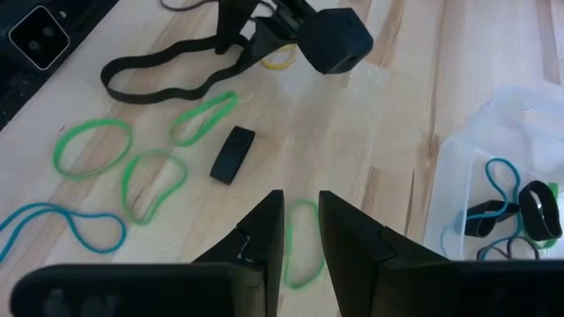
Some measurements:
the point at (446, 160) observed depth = 29.5 centimeters.
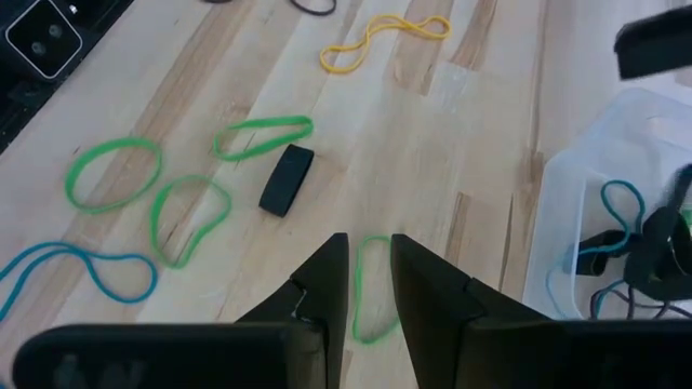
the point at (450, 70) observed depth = 32.5 centimeters.
